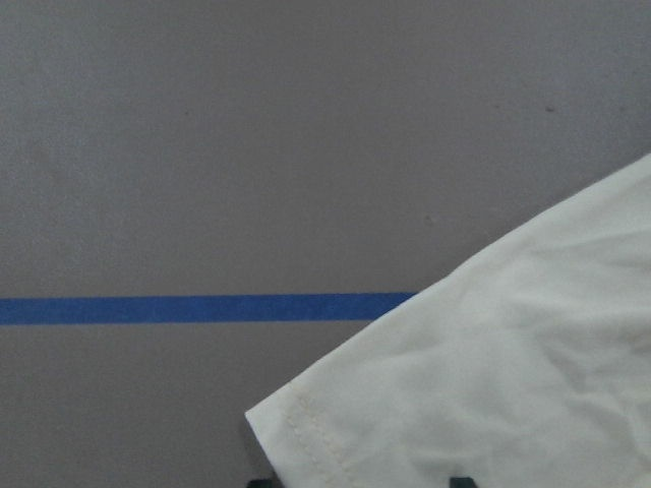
Of the spot at [527, 418] and the spot at [92, 291], the more distant from the viewpoint is the spot at [92, 291].
The spot at [9, 241] is at a depth of 0.19 m.
Between the spot at [636, 272] and the spot at [77, 180], the one more in the foreground is the spot at [636, 272].
Seen from the camera, the spot at [118, 451] lies at a depth of 0.16 m.
